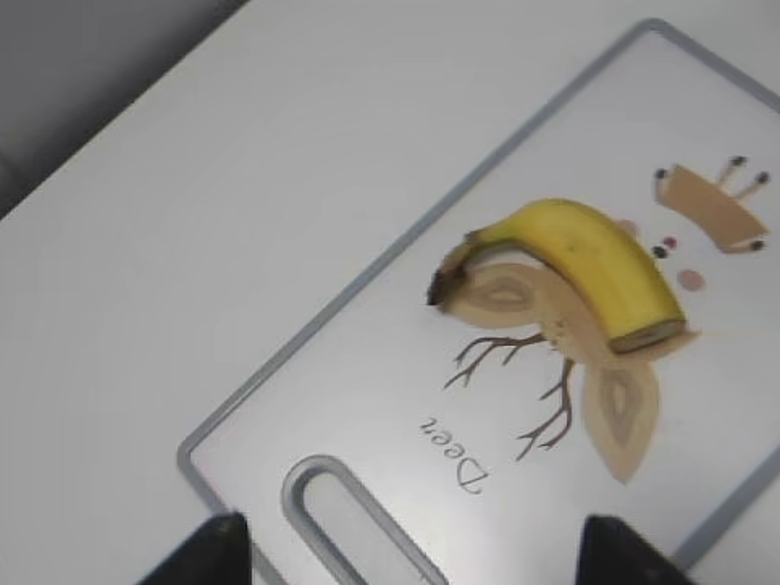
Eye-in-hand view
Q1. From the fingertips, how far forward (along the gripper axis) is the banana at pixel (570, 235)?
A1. 297mm

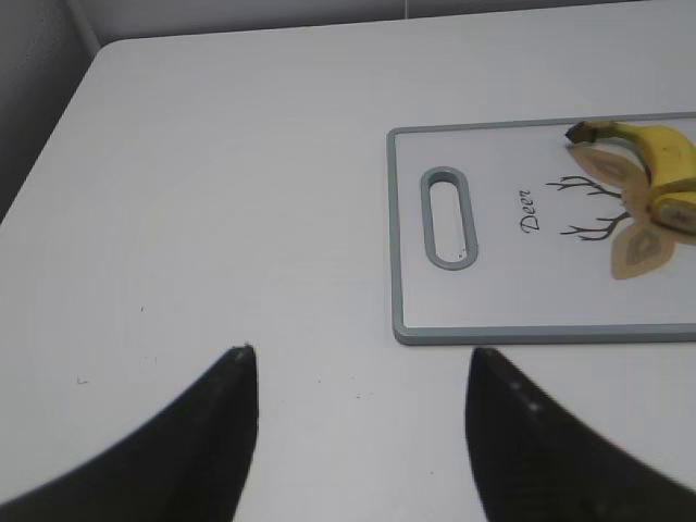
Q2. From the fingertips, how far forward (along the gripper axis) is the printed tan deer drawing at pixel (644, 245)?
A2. 275mm

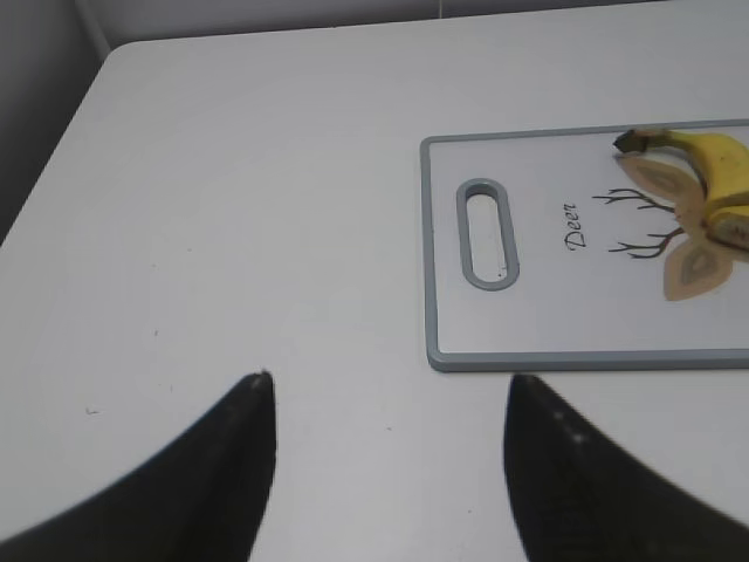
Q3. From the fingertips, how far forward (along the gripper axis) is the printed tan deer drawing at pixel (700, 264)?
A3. 272mm

